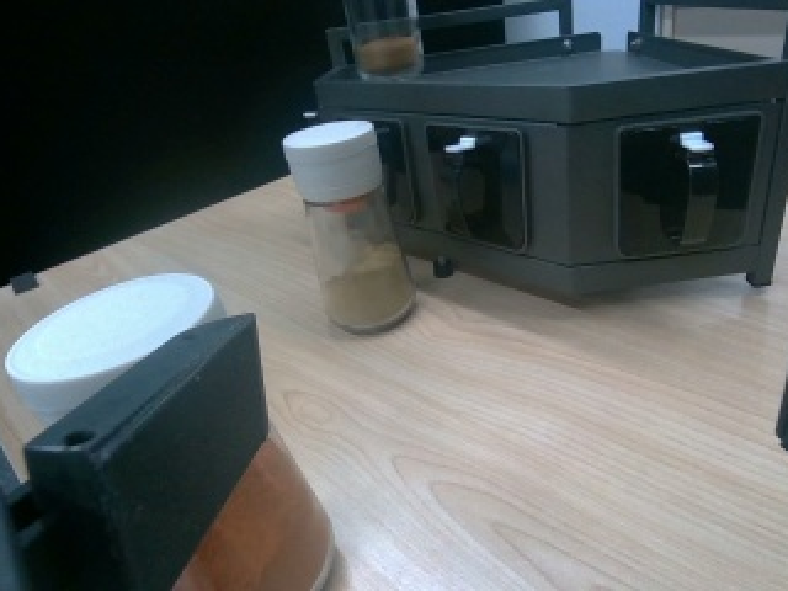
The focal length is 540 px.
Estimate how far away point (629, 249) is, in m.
0.350
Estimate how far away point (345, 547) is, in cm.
24.5
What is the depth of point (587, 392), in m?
0.312
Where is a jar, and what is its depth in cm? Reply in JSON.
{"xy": [328, 151], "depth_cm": 32.4}
